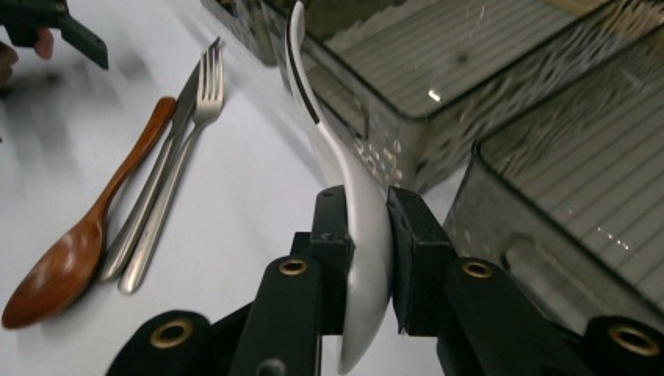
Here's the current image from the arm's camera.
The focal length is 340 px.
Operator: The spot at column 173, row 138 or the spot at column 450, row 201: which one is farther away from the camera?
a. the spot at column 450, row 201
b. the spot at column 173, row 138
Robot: b
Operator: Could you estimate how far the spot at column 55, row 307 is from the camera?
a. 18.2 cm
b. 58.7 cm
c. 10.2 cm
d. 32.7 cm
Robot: a
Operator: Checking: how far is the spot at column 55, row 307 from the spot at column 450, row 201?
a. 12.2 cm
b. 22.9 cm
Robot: b
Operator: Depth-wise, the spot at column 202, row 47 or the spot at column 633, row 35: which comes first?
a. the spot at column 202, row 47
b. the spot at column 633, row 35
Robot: b
